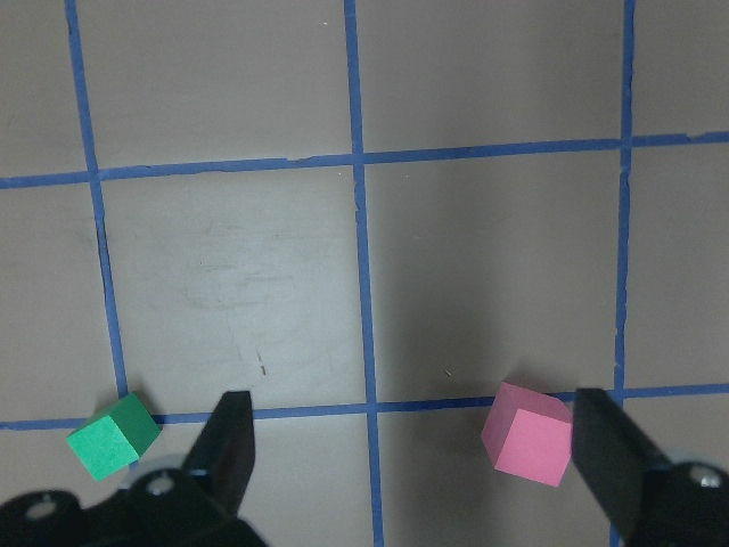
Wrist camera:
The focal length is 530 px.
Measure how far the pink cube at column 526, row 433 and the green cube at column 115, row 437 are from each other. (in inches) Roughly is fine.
14 inches

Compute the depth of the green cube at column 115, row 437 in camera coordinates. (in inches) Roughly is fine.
18 inches

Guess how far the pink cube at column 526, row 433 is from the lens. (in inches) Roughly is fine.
18 inches

